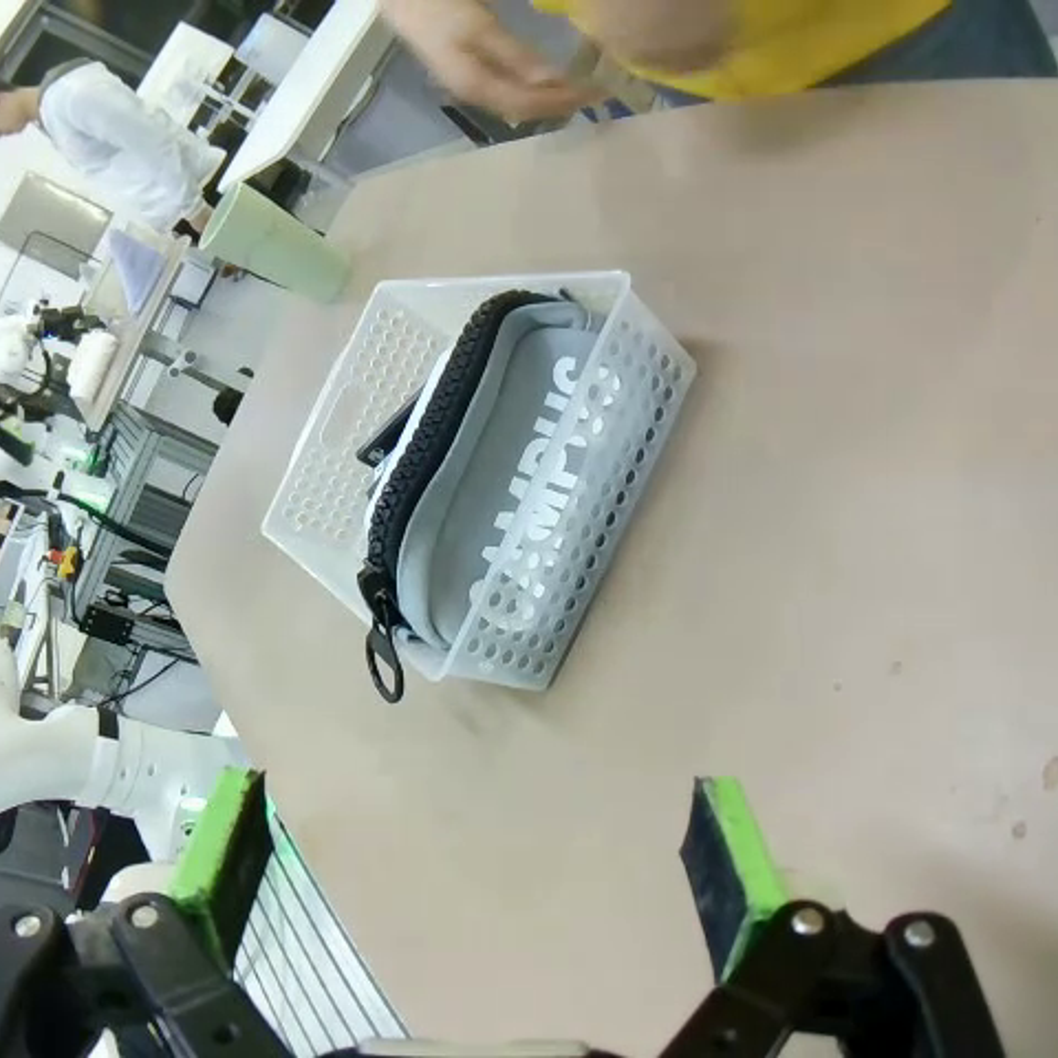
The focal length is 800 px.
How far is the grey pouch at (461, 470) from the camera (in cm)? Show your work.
Physical span ≈ 21.7 cm
Edge pixels: (368, 669), (543, 296)
Span in the image = √((543 - 368)² + (669 - 296)²) = 412 px
Distance from the camera = focal length · physical span / span in the image = 800 · 21.7 / 412 = 42.1 cm
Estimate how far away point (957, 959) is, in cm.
7.6
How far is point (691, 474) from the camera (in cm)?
38.2
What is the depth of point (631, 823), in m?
0.336
